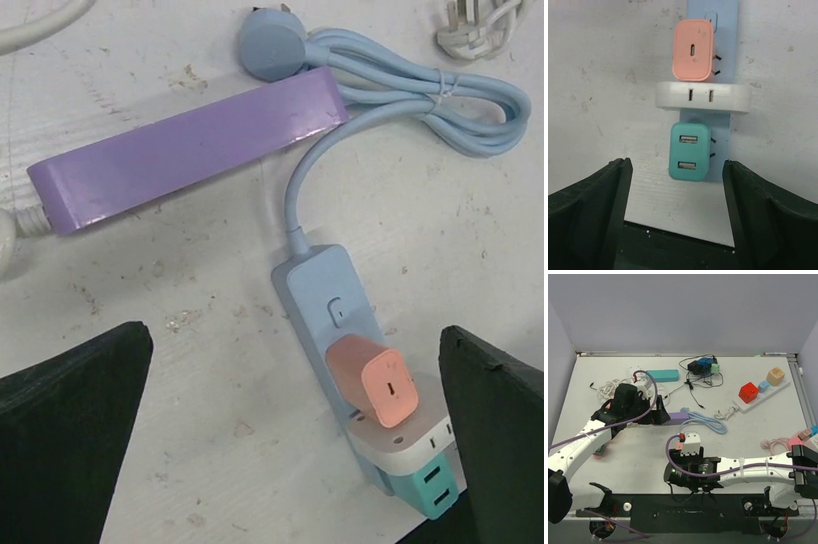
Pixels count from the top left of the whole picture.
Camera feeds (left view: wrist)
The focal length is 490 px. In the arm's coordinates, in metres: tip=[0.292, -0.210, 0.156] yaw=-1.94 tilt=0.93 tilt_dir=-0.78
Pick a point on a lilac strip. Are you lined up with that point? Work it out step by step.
Lilac strip: at (184, 142)
Where the gripper would land if lowered vertically: (180, 293)
Gap right in the picture ~ -0.010 m
Gap up in the picture ~ 0.075 m
Picture right, in the arm's axes = (cos(yaw), sin(yaw)) = (cos(-1.94), sin(-1.94)) = (-0.361, -0.933)
Picture up, in the arm's axes = (-sin(yaw), cos(yaw)) = (0.933, -0.361)
Move = gap right * picture right + gap up * picture up = -0.010 * (-0.361, -0.933) + 0.075 * (0.933, -0.361) = (0.074, -0.018) m
Goal = tip + move = (0.292, -0.210) + (0.074, -0.018) = (0.366, -0.228) m
Distance to move = sqrt(0.074**2 + (-0.018)**2) = 0.076 m
Lined up (within 0.02 m)? 0.076 >= 0.02, so no
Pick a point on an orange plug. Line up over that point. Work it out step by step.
Orange plug: at (373, 379)
Where the gripper would land if lowered vertically: (180, 293)
Gap right in the picture ~ 0.085 m
Gap up in the picture ~ -0.043 m
Picture right, in the arm's axes = (cos(yaw), sin(yaw)) = (cos(-1.94), sin(-1.94)) = (-0.361, -0.933)
Picture up, in the arm's axes = (-sin(yaw), cos(yaw)) = (0.933, -0.361)
Move = gap right * picture right + gap up * picture up = 0.085 * (-0.361, -0.933) + (-0.043) * (0.933, -0.361) = (-0.071, -0.064) m
Goal = tip + move = (0.292, -0.210) + (-0.071, -0.064) = (0.221, -0.274) m
Distance to move = sqrt((-0.071)**2 + (-0.064)**2) = 0.096 m
Lined up before the move (within 0.02 m)? 0.096 >= 0.02, so no
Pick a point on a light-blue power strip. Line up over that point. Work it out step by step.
Light-blue power strip: at (314, 278)
Where the gripper would land if lowered vertically: (180, 293)
Gap right in the picture ~ 0.072 m
Gap up in the picture ~ 0.008 m
Picture right, in the arm's axes = (cos(yaw), sin(yaw)) = (cos(-1.94), sin(-1.94)) = (-0.361, -0.933)
Picture up, in the arm's axes = (-sin(yaw), cos(yaw)) = (0.933, -0.361)
Move = gap right * picture right + gap up * picture up = 0.072 * (-0.361, -0.933) + 0.008 * (0.933, -0.361) = (-0.019, -0.070) m
Goal = tip + move = (0.292, -0.210) + (-0.019, -0.070) = (0.273, -0.280) m
Distance to move = sqrt((-0.019)**2 + (-0.070)**2) = 0.073 m
Lined up before the move (within 0.02 m)? 0.073 >= 0.02, so no
